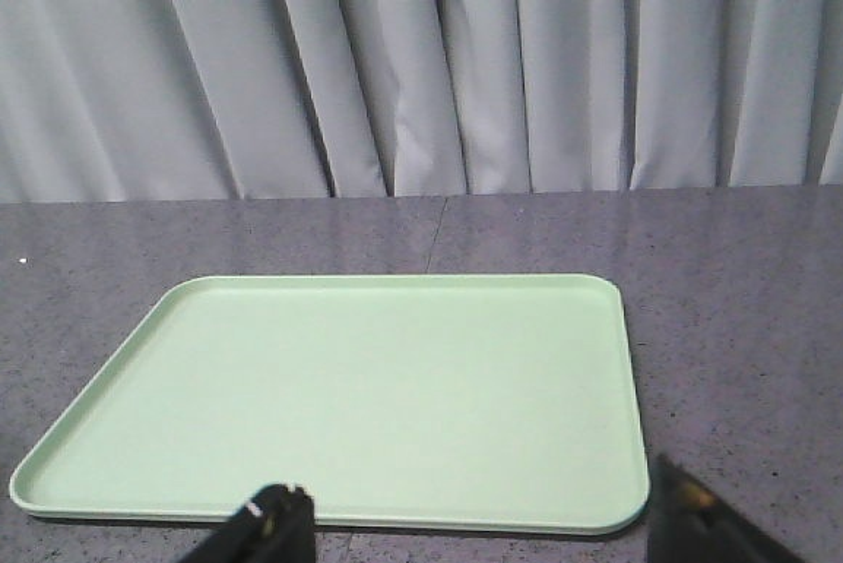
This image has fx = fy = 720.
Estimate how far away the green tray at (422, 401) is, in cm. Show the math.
Actual span ≈ 37.8 cm
Edges: (72, 404), (636, 404)
Span in the image = 636 - 72 = 564 px
Depth = focal length × actual span / span in the image = 720 × 37.8 / 564 = 48.3 cm
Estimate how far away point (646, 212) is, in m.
0.715
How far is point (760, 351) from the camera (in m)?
0.512
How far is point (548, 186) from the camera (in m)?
0.775
